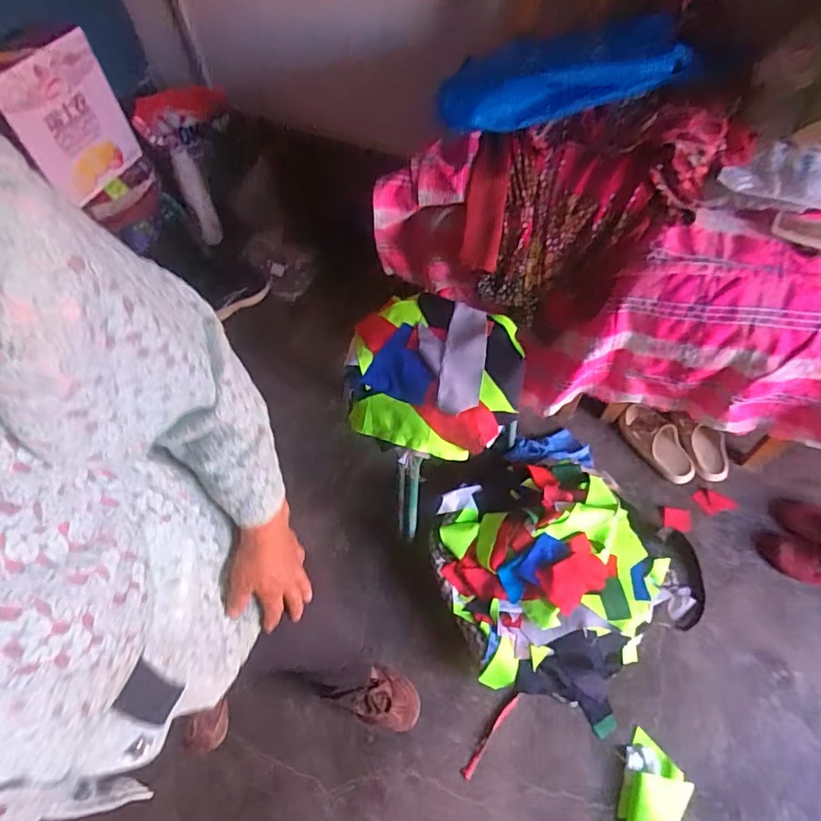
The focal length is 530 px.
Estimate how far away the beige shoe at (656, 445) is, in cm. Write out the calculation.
Opposite edges: (623, 410), (695, 476)
Actual span parallel to the image plane ≈ 22.1 cm
Span in the image = √((695 − 623)² + (476 − 410)²) = 98 px
Depth = focal length × actual span ÷ span in the image = 530 × 22.1 ÷ 98 = 119.5 cm
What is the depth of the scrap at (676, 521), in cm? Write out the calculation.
Opposite edges: (662, 519), (692, 519)
Actual span parallel to the image plane ≈ 6.6 cm
Span in the image = 692 − 662 = 30 px
Depth = focal length × actual span ÷ span in the image = 530 × 6.6 ÷ 30 = 116.6 cm
